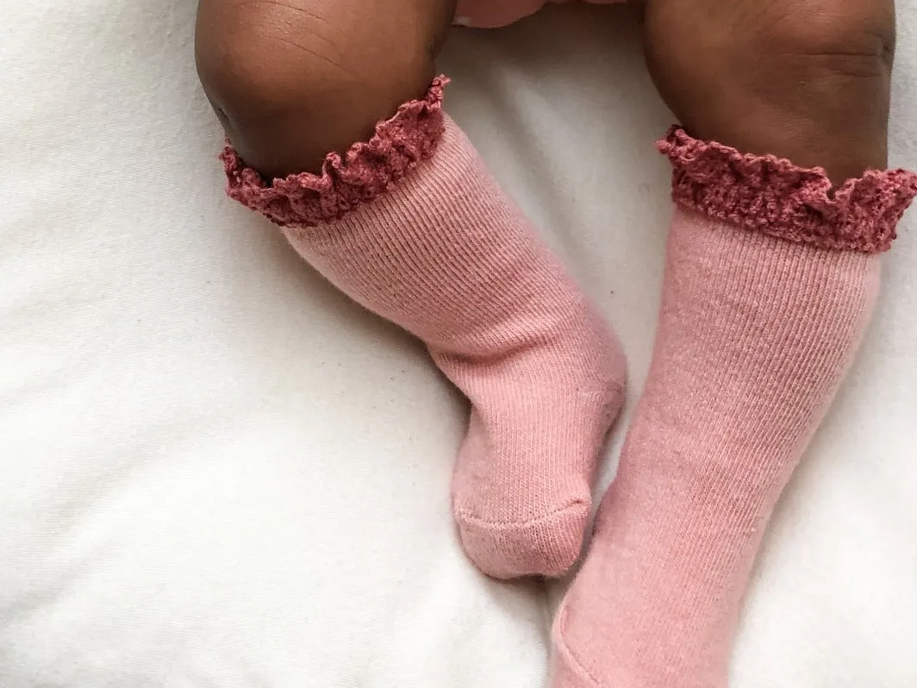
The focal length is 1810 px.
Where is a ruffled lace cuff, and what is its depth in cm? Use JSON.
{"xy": [788, 195], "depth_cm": 49.0}
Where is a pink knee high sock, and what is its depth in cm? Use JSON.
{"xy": [711, 450], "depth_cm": 51.3}
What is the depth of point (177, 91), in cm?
56.4
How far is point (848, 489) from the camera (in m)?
0.534
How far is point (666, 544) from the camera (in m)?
0.515
